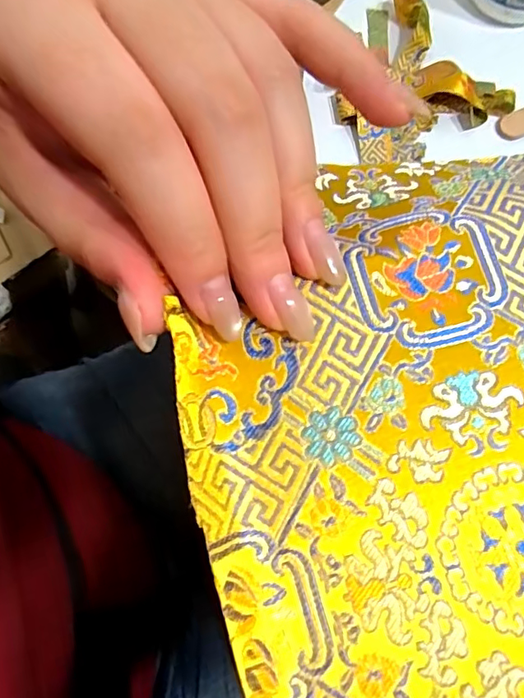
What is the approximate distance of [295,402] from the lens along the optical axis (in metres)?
0.140

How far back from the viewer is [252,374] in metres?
0.143

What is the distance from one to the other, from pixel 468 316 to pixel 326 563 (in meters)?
0.077

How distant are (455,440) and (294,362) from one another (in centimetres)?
4.8

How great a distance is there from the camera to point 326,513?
0.438 feet

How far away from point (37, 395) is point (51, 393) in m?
0.012

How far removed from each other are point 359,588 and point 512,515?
4.4 cm

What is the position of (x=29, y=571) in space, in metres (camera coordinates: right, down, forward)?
(-0.122, 0.118, 0.284)

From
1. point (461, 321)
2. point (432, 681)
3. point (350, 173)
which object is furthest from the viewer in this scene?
point (350, 173)

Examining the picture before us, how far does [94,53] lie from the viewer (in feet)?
0.378

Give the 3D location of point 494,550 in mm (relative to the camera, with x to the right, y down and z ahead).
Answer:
(60, 51, 129)

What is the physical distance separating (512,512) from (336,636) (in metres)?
0.054

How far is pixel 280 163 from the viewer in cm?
13.4

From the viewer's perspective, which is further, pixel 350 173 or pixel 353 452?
pixel 350 173

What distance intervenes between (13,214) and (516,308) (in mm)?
699

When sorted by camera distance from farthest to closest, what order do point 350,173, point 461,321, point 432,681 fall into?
1. point 350,173
2. point 461,321
3. point 432,681

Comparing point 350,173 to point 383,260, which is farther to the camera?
point 350,173

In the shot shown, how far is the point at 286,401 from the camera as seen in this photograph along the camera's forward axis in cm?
14.1

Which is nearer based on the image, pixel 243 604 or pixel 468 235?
pixel 243 604

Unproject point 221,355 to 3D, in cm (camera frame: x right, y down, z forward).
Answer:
(-1.0, 0.2, 14.4)

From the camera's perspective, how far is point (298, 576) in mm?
130

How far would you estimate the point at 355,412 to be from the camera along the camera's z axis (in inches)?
5.48

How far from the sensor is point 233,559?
0.127m
